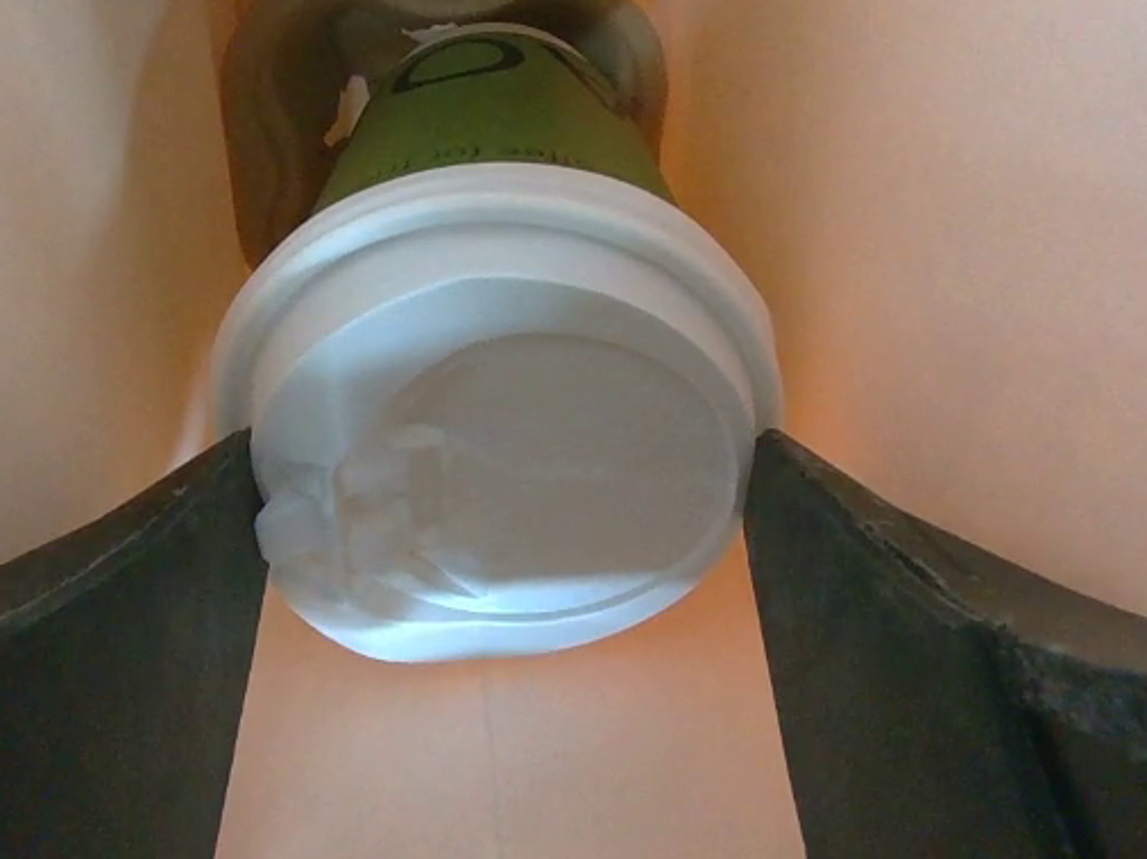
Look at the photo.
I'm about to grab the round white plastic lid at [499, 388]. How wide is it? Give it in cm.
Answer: 7.2 centimetres.
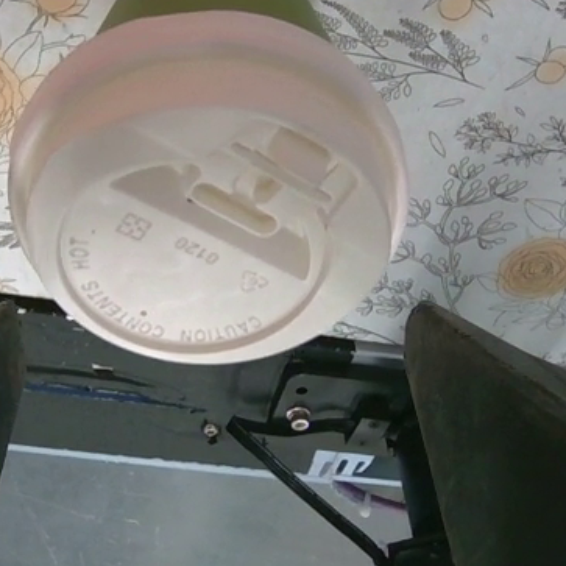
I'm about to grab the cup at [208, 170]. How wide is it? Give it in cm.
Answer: 8.2 centimetres.
